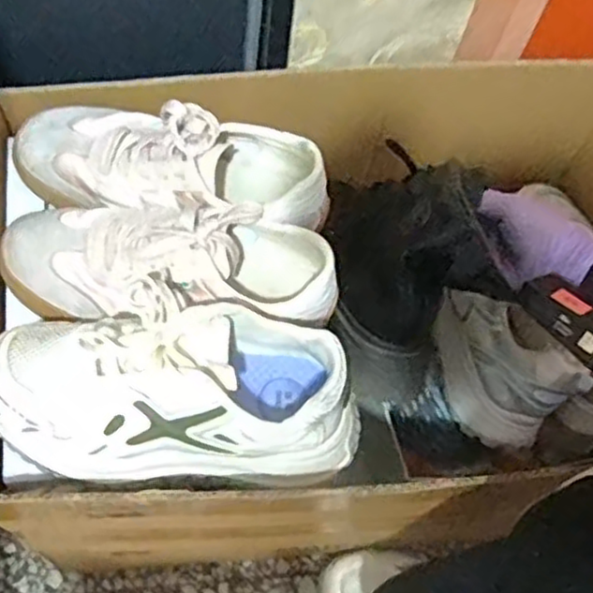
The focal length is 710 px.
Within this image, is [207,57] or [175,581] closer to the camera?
[207,57]

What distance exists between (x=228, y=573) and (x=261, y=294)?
327 millimetres

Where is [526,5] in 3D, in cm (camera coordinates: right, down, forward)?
(19.9, -25.5, 65.9)

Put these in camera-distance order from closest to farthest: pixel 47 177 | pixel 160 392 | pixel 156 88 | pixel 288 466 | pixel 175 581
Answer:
pixel 160 392
pixel 288 466
pixel 47 177
pixel 156 88
pixel 175 581

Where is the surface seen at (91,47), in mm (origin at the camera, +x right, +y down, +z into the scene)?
(-174, -210, 596)

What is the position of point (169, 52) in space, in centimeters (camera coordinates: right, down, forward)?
(-11.0, -20.7, 60.7)

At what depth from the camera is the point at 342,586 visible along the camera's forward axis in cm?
66.3

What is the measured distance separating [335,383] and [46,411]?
18.4 centimetres

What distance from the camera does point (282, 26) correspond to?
61.2 cm

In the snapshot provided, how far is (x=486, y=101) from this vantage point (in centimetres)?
65.4

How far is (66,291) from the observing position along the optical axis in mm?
506

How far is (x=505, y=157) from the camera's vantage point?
0.70 metres

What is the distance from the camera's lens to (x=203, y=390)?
408 millimetres

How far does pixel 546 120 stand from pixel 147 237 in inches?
15.10

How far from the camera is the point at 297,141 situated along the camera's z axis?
1.779ft

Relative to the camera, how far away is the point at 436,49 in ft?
2.17

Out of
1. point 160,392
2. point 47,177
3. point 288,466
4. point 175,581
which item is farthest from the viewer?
point 175,581

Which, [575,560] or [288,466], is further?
[575,560]

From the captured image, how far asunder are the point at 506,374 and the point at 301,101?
0.29 m

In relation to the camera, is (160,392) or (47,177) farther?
(47,177)

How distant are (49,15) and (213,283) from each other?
0.898ft

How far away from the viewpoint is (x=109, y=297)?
19.81 inches

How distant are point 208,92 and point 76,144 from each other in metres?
0.13
